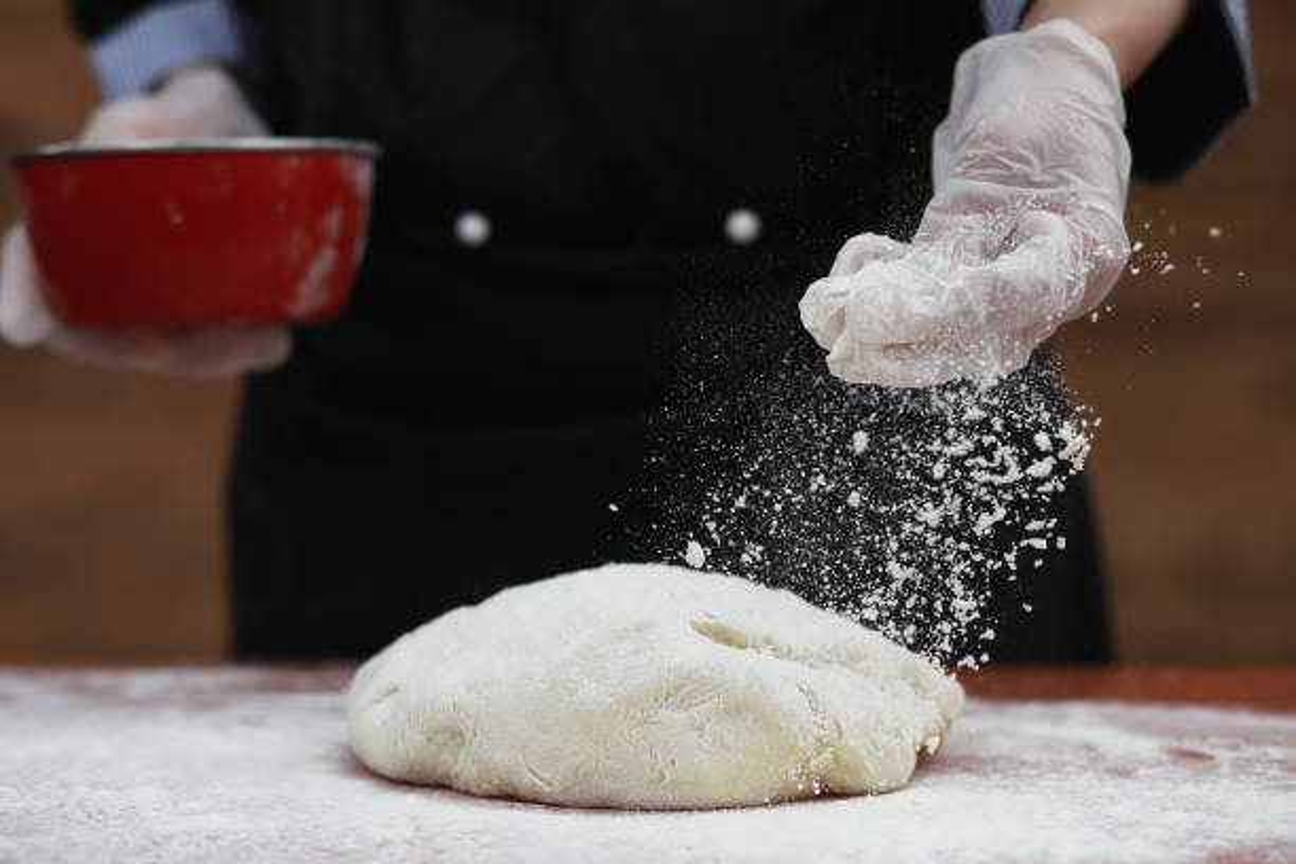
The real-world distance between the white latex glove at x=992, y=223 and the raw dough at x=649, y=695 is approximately 239 millimetres.
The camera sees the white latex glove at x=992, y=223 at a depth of 1040 millimetres.
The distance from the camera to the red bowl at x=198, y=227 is 1149 millimetres.
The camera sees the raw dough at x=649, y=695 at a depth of 1029 millimetres.
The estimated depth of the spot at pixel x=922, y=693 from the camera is 1091 millimetres.
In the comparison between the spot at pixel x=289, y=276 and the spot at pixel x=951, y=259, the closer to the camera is the spot at pixel x=951, y=259.
